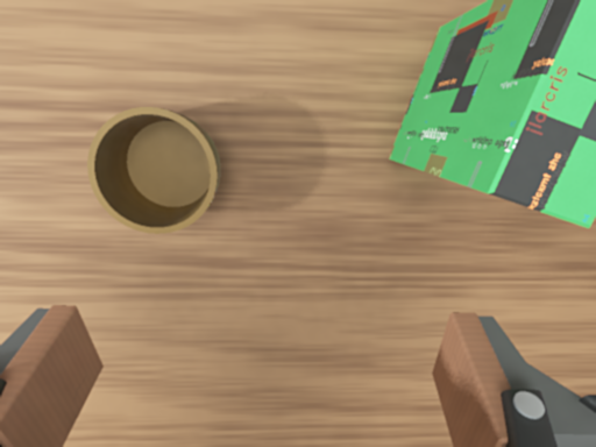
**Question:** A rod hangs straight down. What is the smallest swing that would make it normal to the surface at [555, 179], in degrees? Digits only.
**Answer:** 0

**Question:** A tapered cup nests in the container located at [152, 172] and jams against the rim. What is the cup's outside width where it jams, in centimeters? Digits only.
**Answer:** 4.2

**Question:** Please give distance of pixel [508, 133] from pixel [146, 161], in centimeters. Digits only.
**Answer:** 13.9

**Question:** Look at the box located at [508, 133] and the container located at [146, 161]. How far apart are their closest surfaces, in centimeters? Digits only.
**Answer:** 7.3

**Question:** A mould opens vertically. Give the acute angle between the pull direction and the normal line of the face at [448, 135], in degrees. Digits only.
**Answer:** 90

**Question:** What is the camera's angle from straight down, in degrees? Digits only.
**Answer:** 15

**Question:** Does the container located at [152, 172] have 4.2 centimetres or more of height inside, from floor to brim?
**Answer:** no

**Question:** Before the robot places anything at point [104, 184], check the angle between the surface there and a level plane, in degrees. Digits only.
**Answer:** 88

